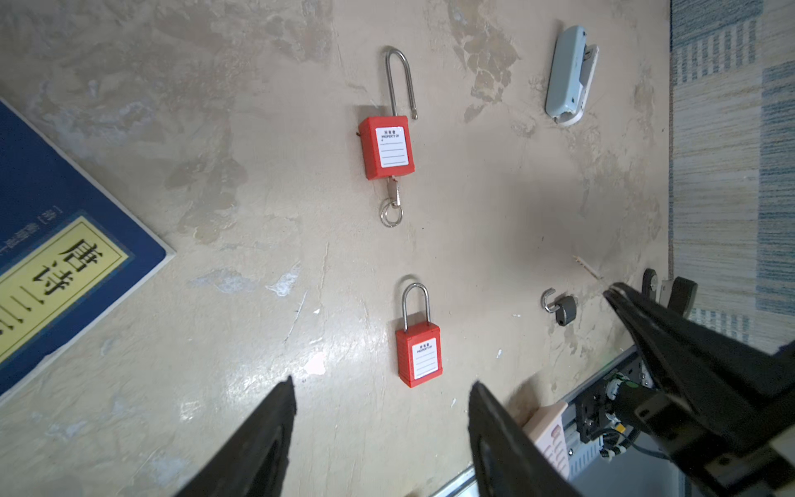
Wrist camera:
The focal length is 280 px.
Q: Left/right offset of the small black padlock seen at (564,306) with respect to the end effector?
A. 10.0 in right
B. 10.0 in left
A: A. 10.0 in right
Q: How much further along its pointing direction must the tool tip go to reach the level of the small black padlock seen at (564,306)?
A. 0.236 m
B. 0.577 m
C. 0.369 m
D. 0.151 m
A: A. 0.236 m
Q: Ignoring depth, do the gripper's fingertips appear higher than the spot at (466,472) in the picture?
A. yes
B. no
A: A. yes
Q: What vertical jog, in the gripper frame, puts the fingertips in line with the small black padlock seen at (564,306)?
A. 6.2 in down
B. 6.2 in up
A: A. 6.2 in down
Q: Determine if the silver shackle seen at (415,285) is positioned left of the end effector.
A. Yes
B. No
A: B. No
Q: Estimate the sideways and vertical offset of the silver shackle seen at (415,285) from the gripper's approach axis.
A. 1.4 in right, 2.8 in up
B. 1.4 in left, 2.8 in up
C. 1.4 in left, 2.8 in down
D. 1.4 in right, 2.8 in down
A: D. 1.4 in right, 2.8 in down
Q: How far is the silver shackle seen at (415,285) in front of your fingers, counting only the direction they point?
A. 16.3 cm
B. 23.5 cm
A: A. 16.3 cm
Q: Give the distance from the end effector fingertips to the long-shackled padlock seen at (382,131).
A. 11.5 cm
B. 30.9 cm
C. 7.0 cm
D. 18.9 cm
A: D. 18.9 cm
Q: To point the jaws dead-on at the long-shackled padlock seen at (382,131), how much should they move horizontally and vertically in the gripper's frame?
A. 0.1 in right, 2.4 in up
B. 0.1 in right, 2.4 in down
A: A. 0.1 in right, 2.4 in up
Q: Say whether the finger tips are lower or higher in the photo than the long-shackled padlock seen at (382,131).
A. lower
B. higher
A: A. lower
